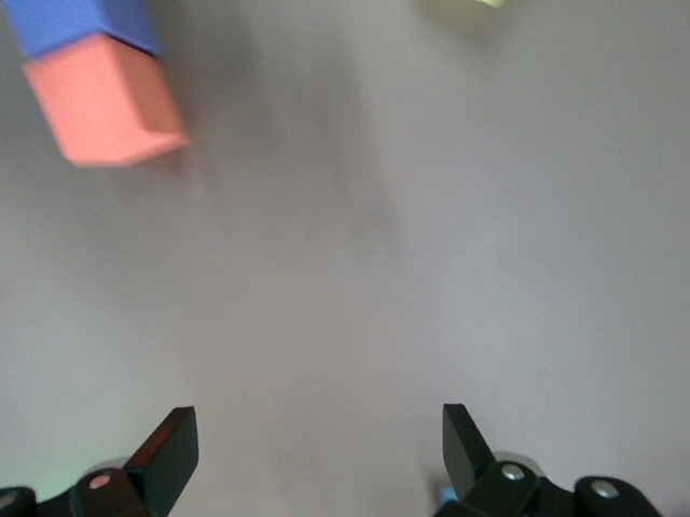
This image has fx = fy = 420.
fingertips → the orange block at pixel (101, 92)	23.3 cm
